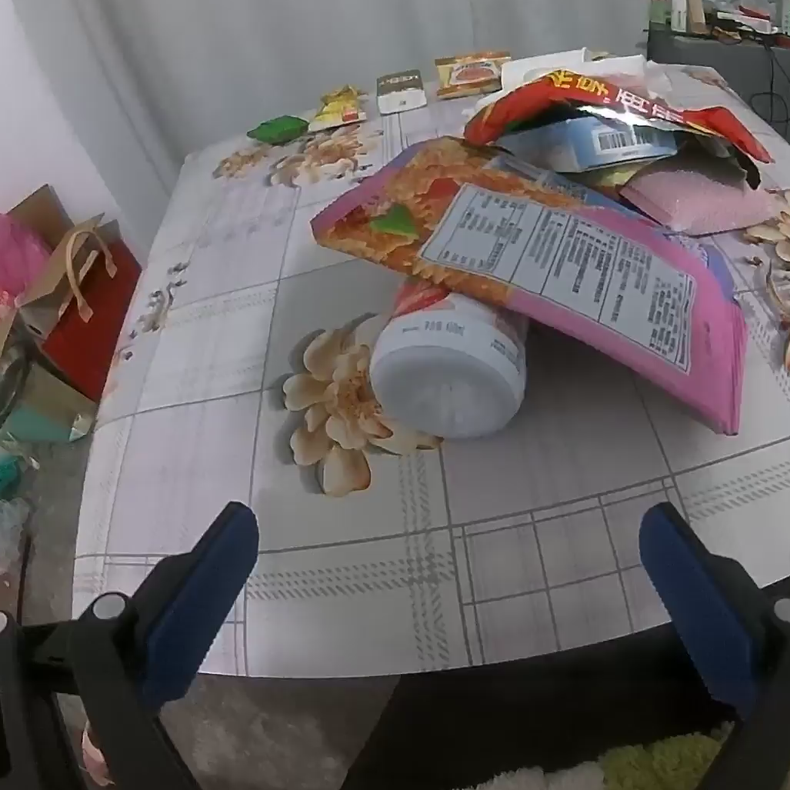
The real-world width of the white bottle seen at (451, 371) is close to 6.2 centimeters.
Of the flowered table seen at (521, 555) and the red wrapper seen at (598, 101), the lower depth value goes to the flowered table.
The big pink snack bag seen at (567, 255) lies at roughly 19.1 centimeters from the camera.
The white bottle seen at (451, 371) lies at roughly 17.9 centimeters from the camera.
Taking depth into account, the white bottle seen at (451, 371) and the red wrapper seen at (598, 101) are 17.5 centimeters apart.
